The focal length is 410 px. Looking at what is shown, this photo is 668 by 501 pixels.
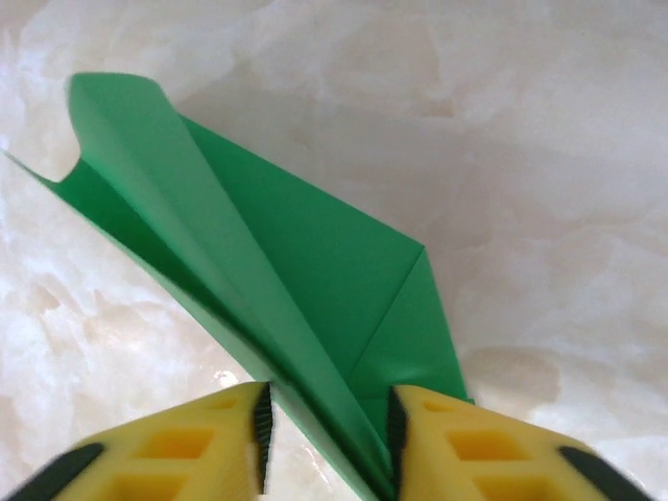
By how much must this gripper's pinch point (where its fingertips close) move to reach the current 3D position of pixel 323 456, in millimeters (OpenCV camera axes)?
(-2, 28, 32)

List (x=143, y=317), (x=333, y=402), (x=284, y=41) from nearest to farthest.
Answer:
(x=333, y=402), (x=284, y=41), (x=143, y=317)

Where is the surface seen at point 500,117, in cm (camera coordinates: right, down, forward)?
(4.4, -3.5, 10.4)

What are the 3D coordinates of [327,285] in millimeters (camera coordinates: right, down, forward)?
(0, 9, 114)

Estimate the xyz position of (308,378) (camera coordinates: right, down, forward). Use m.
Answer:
(-0.004, 0.028, 0.094)

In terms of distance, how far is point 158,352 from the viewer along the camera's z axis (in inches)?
5.39

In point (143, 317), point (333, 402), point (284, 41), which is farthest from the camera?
point (143, 317)

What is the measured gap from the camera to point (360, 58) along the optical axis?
0.11 metres

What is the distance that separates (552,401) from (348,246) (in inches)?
2.70

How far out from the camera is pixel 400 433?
0.08 m

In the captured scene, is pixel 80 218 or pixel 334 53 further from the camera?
pixel 80 218

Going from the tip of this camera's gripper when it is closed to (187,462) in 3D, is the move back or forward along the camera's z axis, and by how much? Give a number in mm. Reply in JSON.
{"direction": "back", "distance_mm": 34}

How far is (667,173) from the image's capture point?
97 millimetres

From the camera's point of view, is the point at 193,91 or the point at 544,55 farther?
the point at 193,91

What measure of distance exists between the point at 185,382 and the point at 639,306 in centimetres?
13.3

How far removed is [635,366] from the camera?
10.3cm

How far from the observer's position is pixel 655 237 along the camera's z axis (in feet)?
0.32

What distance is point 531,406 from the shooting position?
110mm

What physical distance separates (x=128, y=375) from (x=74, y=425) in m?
0.03

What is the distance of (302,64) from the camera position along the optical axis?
0.375 feet

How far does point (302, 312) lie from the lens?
11.3 centimetres

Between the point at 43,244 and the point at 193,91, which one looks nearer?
the point at 193,91

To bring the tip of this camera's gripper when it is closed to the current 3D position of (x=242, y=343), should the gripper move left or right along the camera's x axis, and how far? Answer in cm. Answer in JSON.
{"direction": "left", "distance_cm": 2.2}

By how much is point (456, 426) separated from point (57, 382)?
0.14m

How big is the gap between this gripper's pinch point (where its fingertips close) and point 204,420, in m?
0.03

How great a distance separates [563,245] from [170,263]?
0.335 feet
